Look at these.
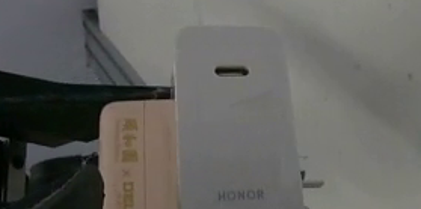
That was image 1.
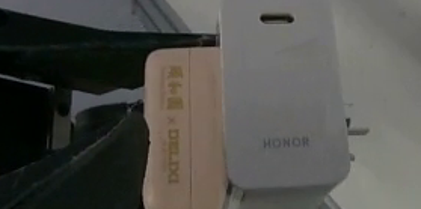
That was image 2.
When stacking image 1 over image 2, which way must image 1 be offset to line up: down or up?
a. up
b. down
a
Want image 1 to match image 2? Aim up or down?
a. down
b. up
a
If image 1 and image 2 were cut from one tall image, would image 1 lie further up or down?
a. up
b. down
a
